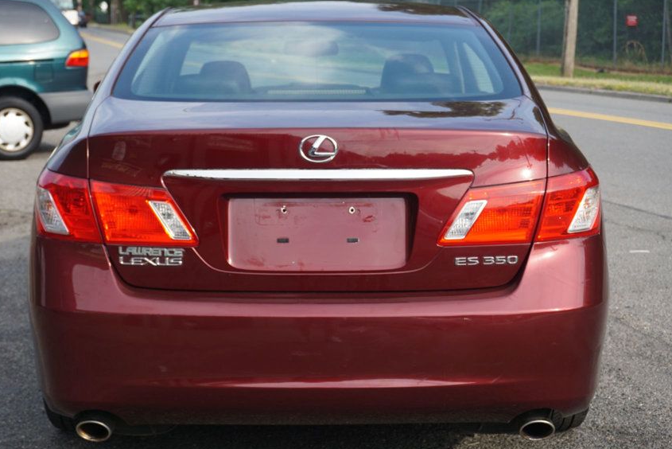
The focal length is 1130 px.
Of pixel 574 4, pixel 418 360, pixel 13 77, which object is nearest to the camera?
pixel 418 360

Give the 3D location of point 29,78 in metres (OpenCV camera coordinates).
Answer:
(-3.29, -1.57, 12.11)

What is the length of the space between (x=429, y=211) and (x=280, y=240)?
0.43 metres

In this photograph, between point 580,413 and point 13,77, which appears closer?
point 580,413

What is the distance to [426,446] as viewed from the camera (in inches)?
155

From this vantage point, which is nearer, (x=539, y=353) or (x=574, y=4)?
(x=539, y=353)

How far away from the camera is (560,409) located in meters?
3.37

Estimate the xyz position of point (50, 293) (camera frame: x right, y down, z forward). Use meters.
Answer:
(-0.83, 0.20, 3.28)

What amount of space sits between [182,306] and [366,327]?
0.52 metres

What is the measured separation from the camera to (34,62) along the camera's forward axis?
12154 millimetres

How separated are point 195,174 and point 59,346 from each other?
2.13 feet

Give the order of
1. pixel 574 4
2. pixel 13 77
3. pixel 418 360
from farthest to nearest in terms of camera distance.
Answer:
pixel 574 4
pixel 13 77
pixel 418 360

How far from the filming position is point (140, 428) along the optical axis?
134 inches

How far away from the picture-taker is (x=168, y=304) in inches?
126

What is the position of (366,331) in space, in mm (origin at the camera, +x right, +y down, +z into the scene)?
(85, 299, 3170)

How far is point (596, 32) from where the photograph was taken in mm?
32348

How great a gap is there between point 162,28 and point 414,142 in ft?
4.82

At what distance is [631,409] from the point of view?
14.1 feet

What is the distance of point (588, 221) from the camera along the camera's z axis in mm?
3375

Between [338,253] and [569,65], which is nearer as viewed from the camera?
[338,253]

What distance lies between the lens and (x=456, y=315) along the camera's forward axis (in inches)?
126

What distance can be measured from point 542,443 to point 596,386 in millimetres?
635

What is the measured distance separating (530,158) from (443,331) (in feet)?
1.86
